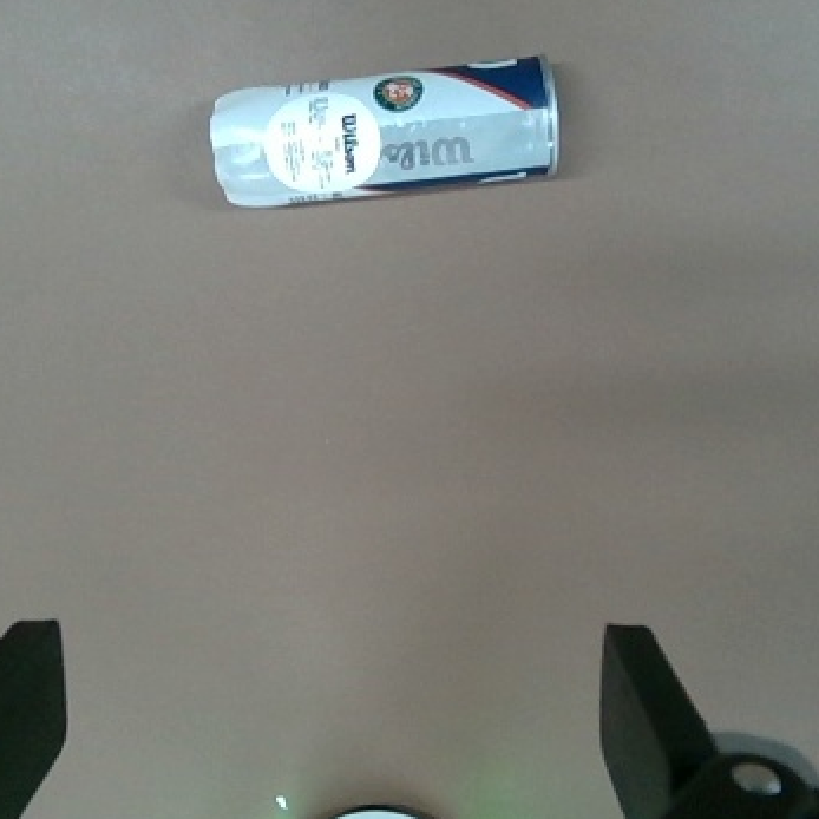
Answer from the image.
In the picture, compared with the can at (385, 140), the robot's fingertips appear lower.
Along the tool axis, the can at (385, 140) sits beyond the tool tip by 40.3cm.
